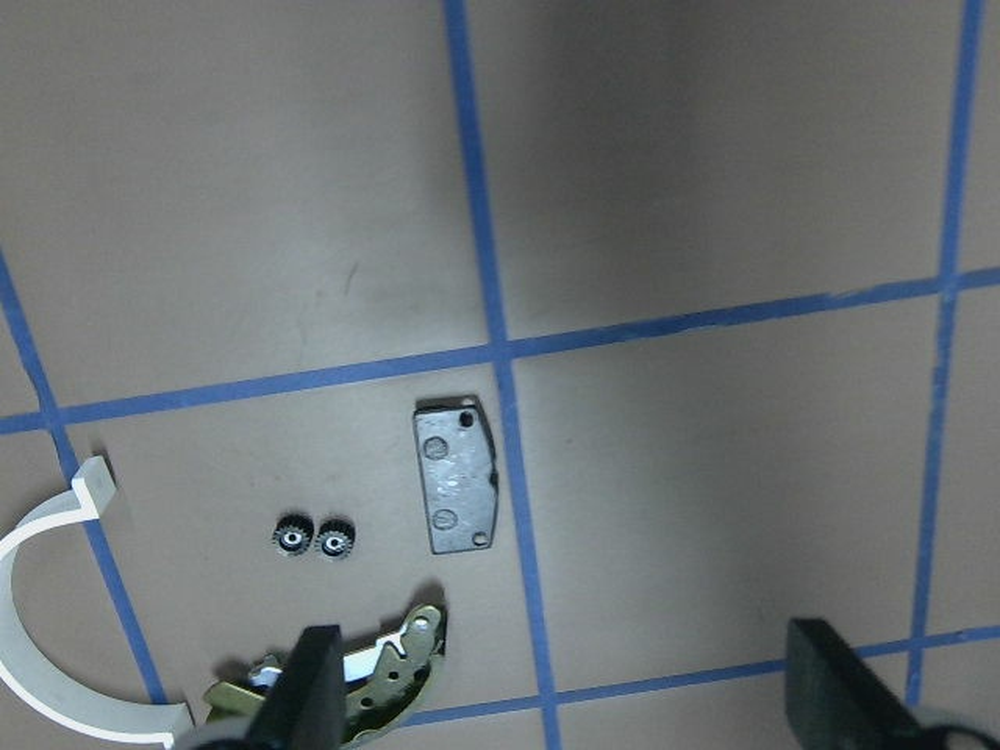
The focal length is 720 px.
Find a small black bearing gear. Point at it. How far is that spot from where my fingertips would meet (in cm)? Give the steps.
Where the fingertips would meet: pixel (560, 637), depth ≈ 16.0 cm
Small black bearing gear: pixel (292, 532), depth ≈ 40.9 cm
Forward = object depth - fingertip depth = 40.9 - 16.0 = 24.9 cm
Right of the fingertips ≈ -13.2 cm
Down from the fingertips ≈ 3.0 cm
Straight-line distance = √(forward² + right² + down²) = √(24.9² + (-13.2)² + 3.0²) = 28.3 cm
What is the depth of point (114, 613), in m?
0.429
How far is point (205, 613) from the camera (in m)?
0.432
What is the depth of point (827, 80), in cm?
34.7
